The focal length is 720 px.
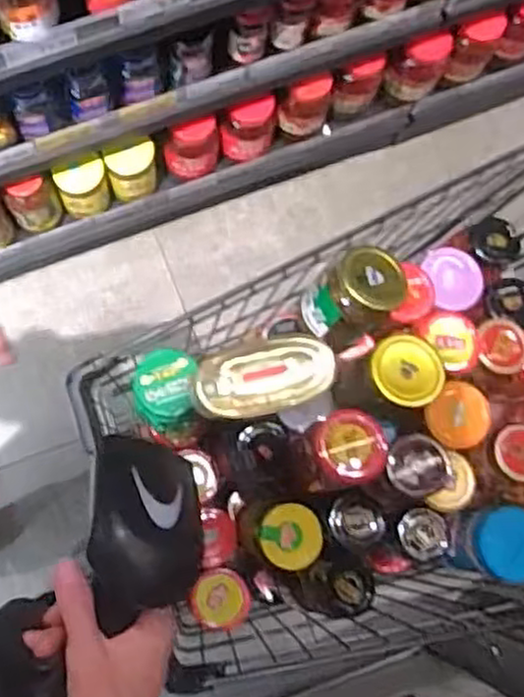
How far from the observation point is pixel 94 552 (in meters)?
0.394

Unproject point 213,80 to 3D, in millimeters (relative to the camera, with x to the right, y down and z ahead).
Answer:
(-80, -407, 1095)

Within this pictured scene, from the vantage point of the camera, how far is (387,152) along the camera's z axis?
1.527 meters

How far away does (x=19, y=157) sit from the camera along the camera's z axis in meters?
1.064

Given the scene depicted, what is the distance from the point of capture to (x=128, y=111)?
3.536 ft

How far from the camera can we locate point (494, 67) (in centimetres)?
135.3

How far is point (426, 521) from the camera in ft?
2.562

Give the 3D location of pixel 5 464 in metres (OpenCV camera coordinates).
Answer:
(-0.503, 0.226, 1.348)

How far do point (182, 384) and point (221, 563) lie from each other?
0.218m

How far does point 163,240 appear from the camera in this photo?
148.7cm

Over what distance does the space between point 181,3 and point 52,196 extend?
1.377 ft

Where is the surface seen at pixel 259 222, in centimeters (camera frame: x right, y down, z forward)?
(-1.7, -26.2, 151.1)

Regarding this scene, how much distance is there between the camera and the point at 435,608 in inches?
40.95

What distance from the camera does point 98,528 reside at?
1.309 ft
